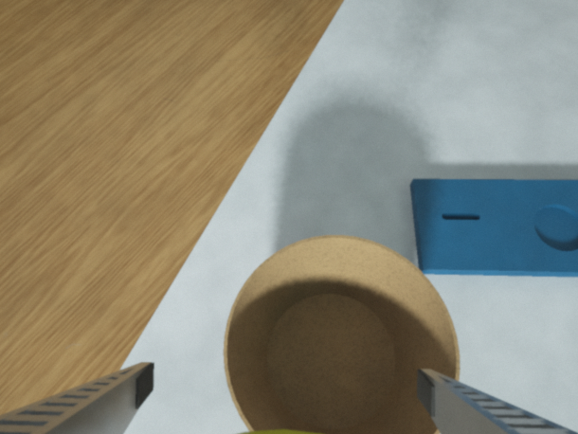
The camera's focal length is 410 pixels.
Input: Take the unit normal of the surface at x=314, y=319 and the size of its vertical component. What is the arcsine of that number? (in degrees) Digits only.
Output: 90
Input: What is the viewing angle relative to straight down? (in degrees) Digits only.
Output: 23
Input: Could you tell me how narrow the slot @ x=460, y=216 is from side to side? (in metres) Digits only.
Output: 0.005
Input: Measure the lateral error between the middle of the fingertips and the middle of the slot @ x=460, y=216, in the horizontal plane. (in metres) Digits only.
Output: 0.161
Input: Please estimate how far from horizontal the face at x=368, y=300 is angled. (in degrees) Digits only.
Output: 74
